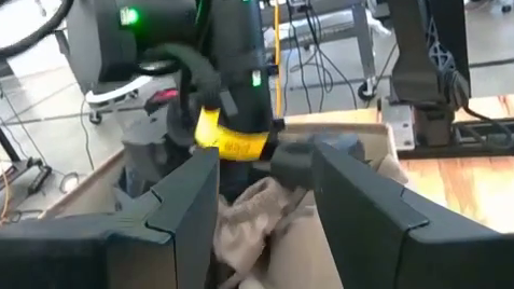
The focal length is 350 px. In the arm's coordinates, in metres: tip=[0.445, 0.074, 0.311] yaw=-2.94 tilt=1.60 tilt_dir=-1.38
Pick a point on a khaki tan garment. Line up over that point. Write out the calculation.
Khaki tan garment: pixel (252, 223)
Spot straight below the gripper: below the picture
Offset right in the picture ~ -0.032 m
Offset up in the picture ~ 0.100 m
Picture right, in the arm's axes = (cos(yaw), sin(yaw)) = (cos(-2.94), sin(-2.94)) = (-0.980, -0.200)
Picture up, in the arm's axes = (-sin(yaw), cos(yaw)) = (0.200, -0.980)
Move = offset right * picture right + offset up * picture up = -0.032 * (-0.980, -0.200) + 0.100 * (0.200, -0.980) = (0.051, -0.092) m
Target = tip + move = (0.445, 0.074) + (0.051, -0.092) = (0.496, -0.018) m
Distance to move = sqrt(0.051**2 + (-0.092)**2) = 0.105 m
Lined up already (within 0.02 m)? 0.105 >= 0.02, so no
